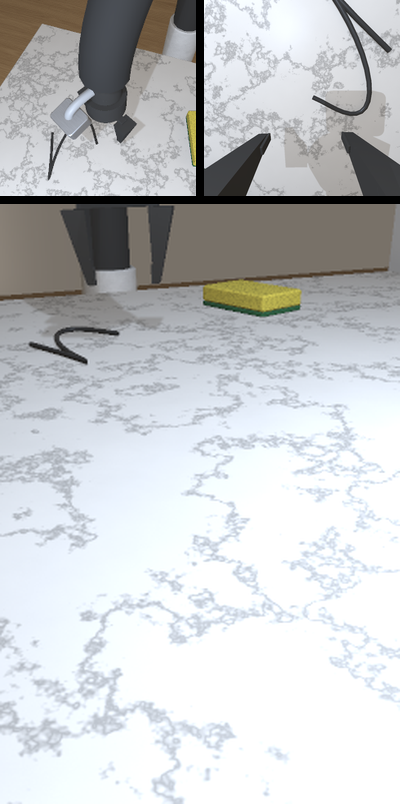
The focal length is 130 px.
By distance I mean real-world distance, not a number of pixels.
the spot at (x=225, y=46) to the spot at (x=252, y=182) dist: 0.189 m
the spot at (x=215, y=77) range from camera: 0.164 m
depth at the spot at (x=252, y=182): 0.199 m
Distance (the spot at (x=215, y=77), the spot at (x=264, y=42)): 0.073 m
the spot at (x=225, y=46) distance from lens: 0.153 m
